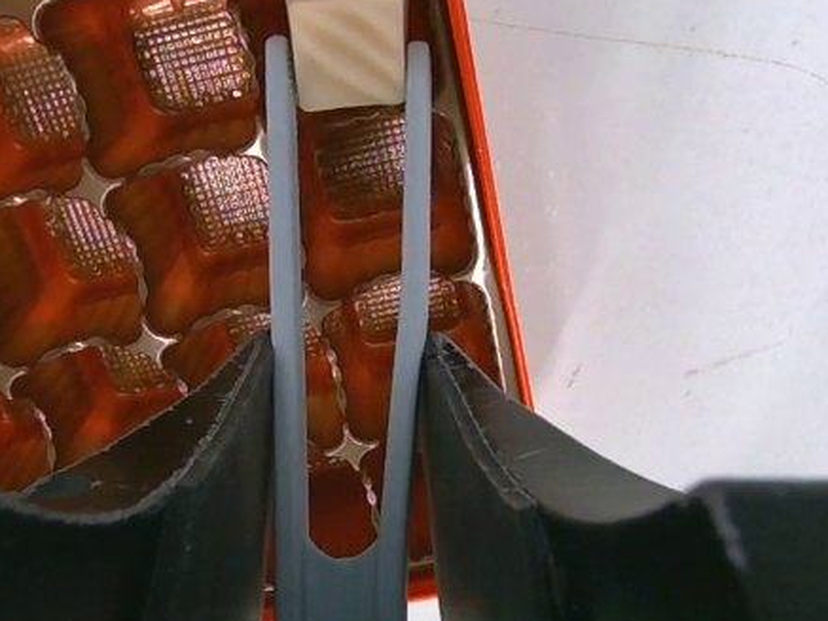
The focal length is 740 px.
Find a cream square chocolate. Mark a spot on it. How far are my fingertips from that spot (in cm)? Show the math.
Where the fingertips would meet: pixel (348, 342), depth ≈ 14.9 cm
Cream square chocolate: pixel (347, 42), depth ≈ 13.7 cm
Forward = object depth - fingertip depth = 13.7 - 14.9 = -1.2 cm
Right of the fingertips ≈ 0.0 cm
Down from the fingertips ≈ -5.7 cm
Total distance = sqrt(forward^2 + right^2 + down^2) = sqrt((-1.2)^2 + 0.0^2 + (-5.7)^2) = 5.8 cm
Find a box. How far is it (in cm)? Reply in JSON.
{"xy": [25, 235], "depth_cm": 18.6}
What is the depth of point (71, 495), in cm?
7.0
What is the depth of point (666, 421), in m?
0.255
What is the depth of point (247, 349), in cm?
12.8
